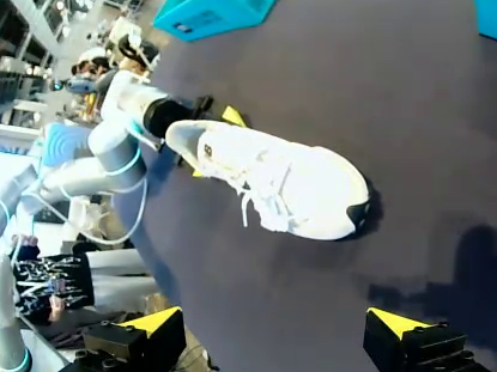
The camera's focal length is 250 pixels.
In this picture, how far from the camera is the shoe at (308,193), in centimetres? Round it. 24 centimetres
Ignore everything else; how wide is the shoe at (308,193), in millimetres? 84 millimetres
